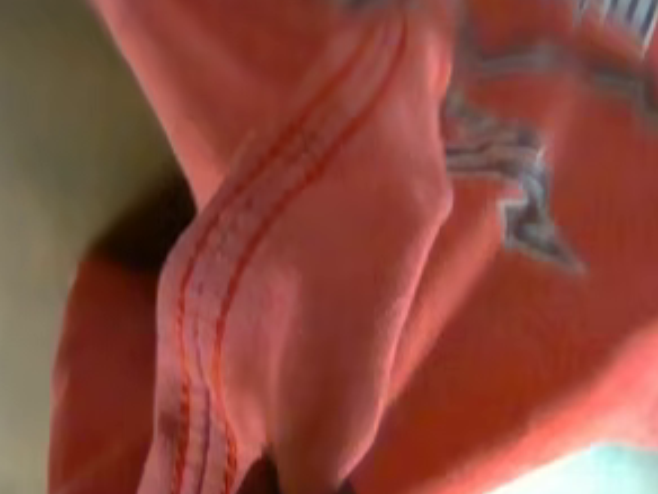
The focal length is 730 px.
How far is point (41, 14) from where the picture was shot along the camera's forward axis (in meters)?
0.218

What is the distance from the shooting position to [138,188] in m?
0.247

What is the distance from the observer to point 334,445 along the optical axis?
94 millimetres

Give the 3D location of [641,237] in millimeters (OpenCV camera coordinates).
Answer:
(114, -3, 272)

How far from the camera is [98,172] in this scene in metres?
0.242

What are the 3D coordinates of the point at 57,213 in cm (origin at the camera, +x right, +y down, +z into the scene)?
(-9.2, -1.2, 24.5)

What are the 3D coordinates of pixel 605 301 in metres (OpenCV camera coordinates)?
(0.100, 0.019, 0.269)

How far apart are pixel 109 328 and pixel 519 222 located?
0.147 meters

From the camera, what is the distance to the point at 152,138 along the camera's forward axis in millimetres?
240

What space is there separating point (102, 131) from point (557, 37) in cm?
15.6

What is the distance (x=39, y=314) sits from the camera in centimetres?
26.0

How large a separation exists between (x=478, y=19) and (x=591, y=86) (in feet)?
0.163

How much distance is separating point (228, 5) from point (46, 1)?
0.182 ft

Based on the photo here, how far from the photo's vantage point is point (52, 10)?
21.8 cm

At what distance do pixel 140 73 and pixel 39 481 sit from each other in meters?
0.176

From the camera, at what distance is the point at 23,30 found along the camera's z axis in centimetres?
21.9

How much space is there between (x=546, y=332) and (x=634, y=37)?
10.8cm

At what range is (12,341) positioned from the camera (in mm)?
262
